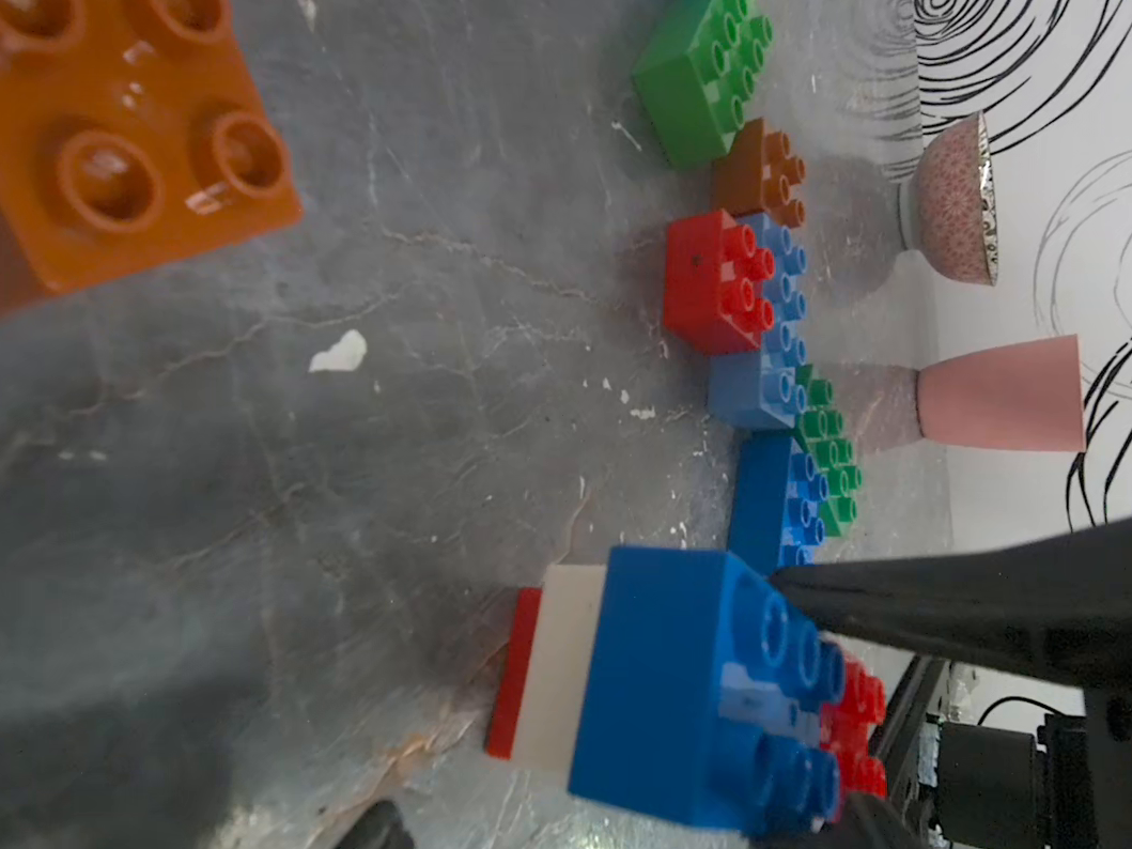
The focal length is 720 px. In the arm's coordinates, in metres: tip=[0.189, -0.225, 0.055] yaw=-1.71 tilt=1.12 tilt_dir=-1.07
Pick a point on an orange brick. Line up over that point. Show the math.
Orange brick: at (39, 57)
Where the gripper would land: (618, 816)
Gap right in the image ≈ -0.059 m
Gap up in the image ≈ 0.079 m
Image right, in the arm's axes = (cos(yaw), sin(yaw)) = (cos(-1.71), sin(-1.71)) = (-0.139, -0.990)
Image up, in the arm's axes = (-sin(yaw), cos(yaw)) = (0.990, -0.139)
Move = gap right × image right + gap up × image up = -0.059 × (-0.139, -0.990) + 0.079 × (0.990, -0.139) = (0.086, 0.047) m
Goal = tip + move = (0.189, -0.225) + (0.086, 0.047) = (0.275, -0.178) m
Distance to move = √(0.086² + 0.047²) = 0.098 m
Lined up already (within 0.02 m)? 0.098 ≥ 0.02, so no
